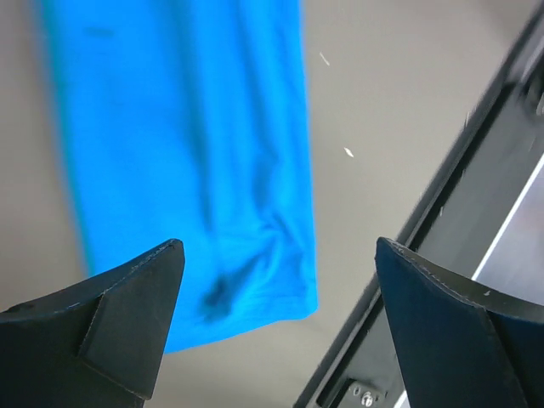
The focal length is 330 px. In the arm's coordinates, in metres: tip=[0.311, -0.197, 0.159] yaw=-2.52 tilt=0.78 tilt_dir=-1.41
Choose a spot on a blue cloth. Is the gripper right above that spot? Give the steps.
Blue cloth: pixel (180, 93)
Going straight down, the gripper lands at: (212, 199)
Offset right in the picture ≈ -0.022 m
Offset up in the picture ≈ 0.082 m
Picture right, in the arm's axes = (cos(yaw), sin(yaw)) = (cos(-2.52), sin(-2.52)) = (-0.813, -0.582)
Picture up, in the arm's axes = (-sin(yaw), cos(yaw)) = (0.582, -0.813)
Move = offset right × picture right + offset up × picture up = -0.022 × (-0.813, -0.582) + 0.082 × (0.582, -0.813) = (0.066, -0.054) m
New position = tip + move = (0.311, -0.197) + (0.066, -0.054) = (0.377, -0.251) m
Length of the move = √(0.066² + (-0.054)²) = 0.085 m
Lined up (within 0.02 m)? 0.085 ≥ 0.02, so no
